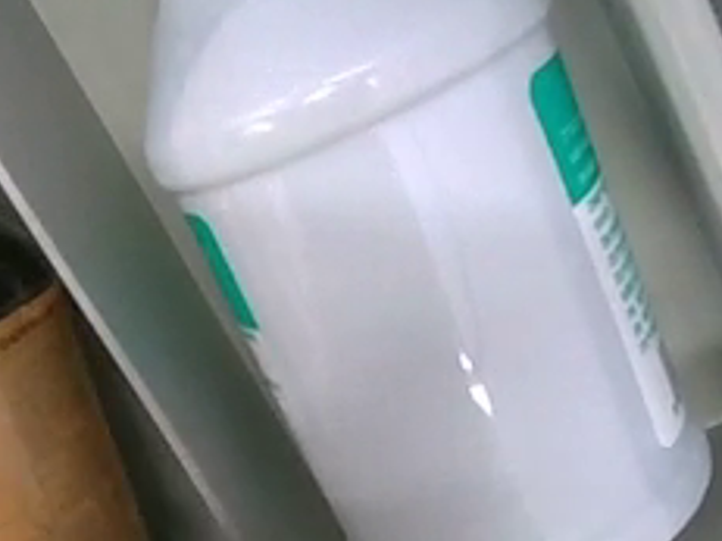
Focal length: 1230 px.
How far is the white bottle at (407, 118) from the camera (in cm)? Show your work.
Actual size ~ 4.1 cm
Endpoints: (195, 233), (553, 41)
Apparent size = sqrt((553 - 195)**2 + (233 - 41)**2) = 406 px
Distance = focal length * actual size / apparent size = 1230 * 4.1 / 406 = 12.4 cm
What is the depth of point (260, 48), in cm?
11.9
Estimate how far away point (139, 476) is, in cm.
18.4
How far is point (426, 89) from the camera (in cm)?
11.9
